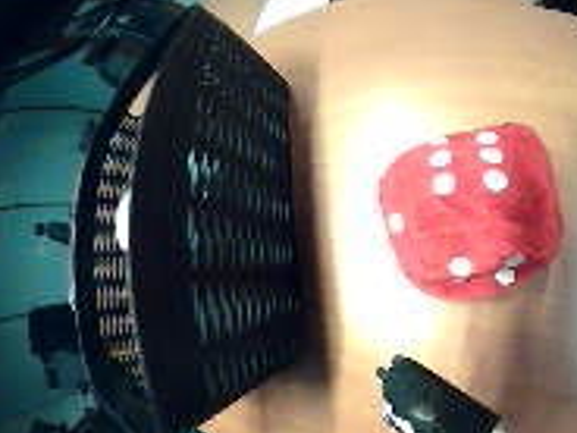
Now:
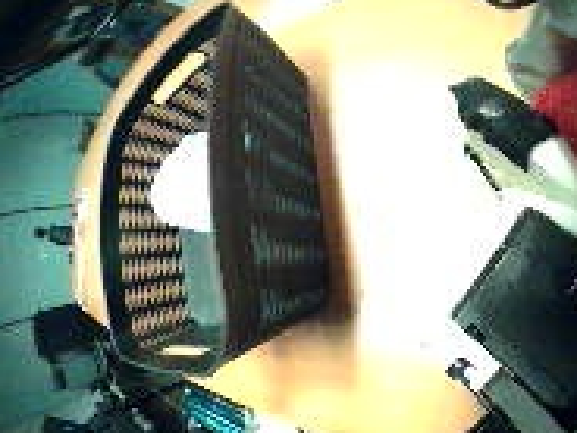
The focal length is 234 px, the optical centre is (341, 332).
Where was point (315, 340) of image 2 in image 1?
[289, 390]
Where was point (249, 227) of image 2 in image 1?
[188, 287]
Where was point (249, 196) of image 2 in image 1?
[191, 249]
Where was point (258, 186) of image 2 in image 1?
[205, 233]
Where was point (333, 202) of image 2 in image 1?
[310, 239]
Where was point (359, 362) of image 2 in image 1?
[337, 414]
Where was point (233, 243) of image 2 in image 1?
[162, 311]
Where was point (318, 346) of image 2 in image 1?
[293, 397]
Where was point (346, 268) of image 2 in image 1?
[322, 316]
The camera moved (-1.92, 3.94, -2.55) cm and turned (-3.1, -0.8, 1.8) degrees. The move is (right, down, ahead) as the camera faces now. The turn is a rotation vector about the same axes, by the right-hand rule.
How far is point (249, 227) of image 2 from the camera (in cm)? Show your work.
Match in image 1: (188, 287)
Lens distortion: too large to triangulate
Depth ≈ 12.9 cm
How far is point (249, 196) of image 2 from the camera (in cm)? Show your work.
Match in image 1: (191, 249)
Lens distortion: too large to triangulate
Depth ≈ 12.8 cm
